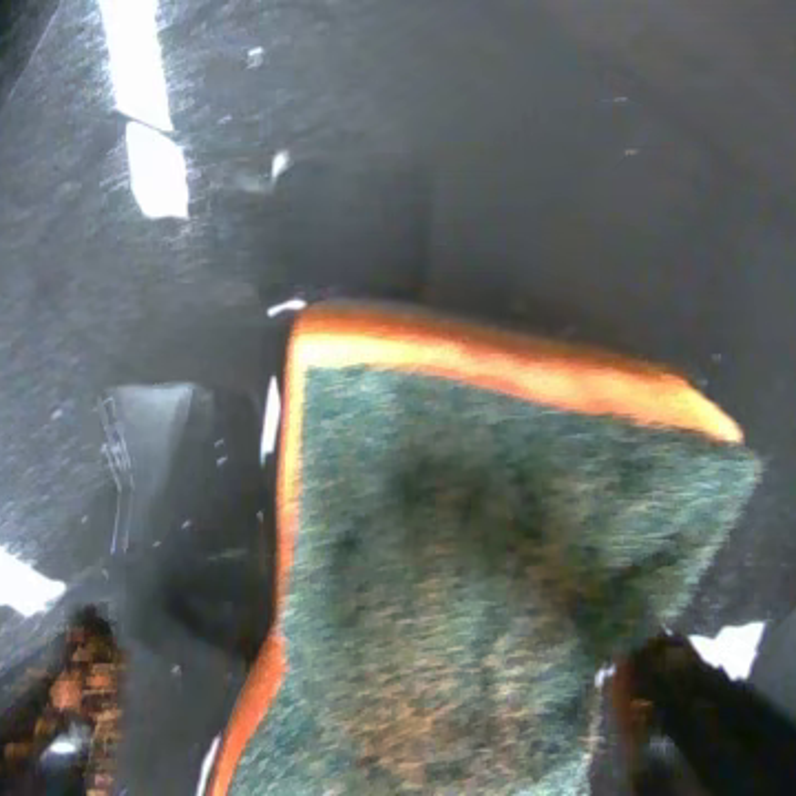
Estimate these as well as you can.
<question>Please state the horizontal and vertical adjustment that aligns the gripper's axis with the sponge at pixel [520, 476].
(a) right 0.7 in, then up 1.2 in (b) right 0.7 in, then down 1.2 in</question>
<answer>a</answer>
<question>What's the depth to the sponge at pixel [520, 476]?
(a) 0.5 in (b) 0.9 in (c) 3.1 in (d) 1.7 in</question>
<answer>c</answer>
